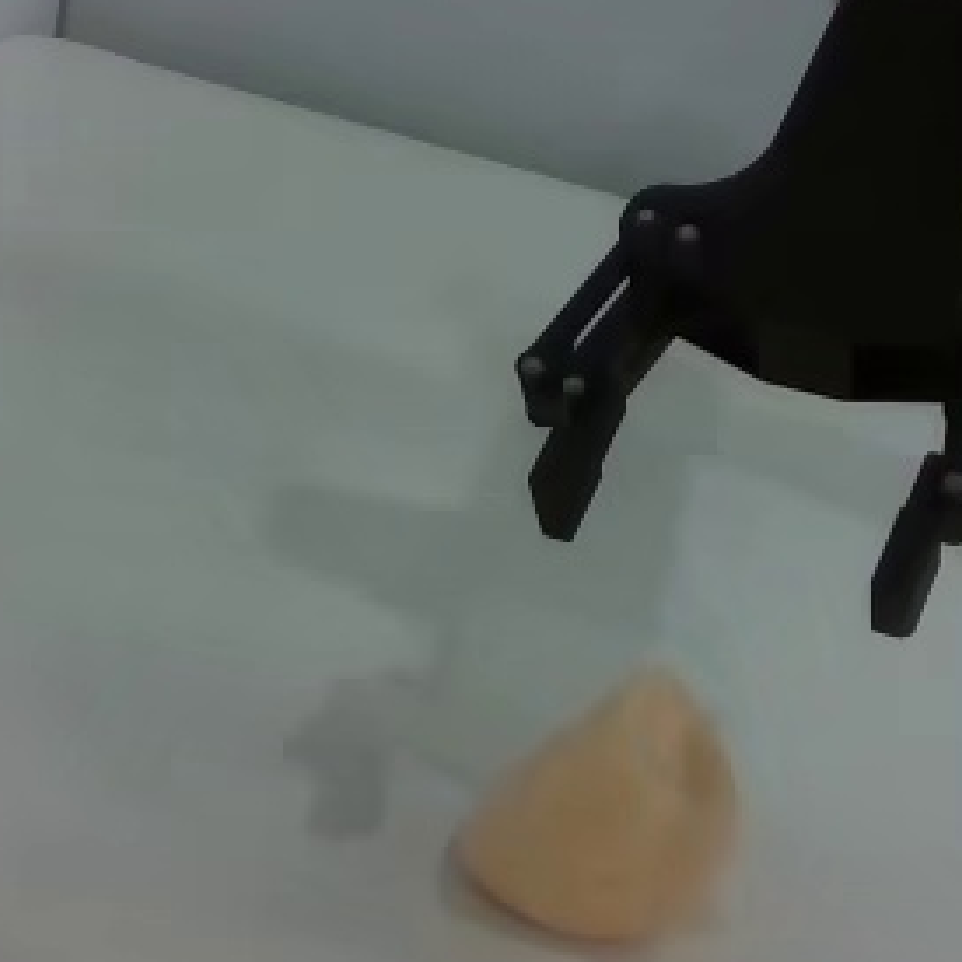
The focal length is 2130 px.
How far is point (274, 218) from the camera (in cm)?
81.0
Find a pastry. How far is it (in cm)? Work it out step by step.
Pixel: (610, 809)
Opposite edges: (539, 745), (702, 909)
Span in the image = √((702 - 539)² + (909 - 745)²) = 231 px
Physical span ≈ 5.3 cm
Depth = focal length × physical span / span in the image = 2130 × 5.3 / 231 = 48.9 cm
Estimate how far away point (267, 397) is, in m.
0.667
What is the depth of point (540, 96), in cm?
91.6
